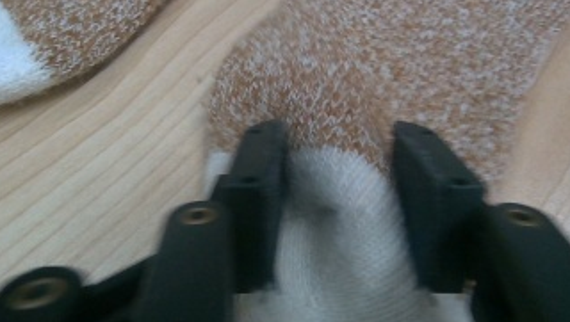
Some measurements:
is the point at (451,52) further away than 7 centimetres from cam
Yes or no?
yes
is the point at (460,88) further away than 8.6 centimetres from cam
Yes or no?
yes
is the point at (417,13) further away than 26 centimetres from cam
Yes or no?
no
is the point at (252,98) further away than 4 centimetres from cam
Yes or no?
yes
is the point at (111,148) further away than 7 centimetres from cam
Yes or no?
yes
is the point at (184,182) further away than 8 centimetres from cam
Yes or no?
yes
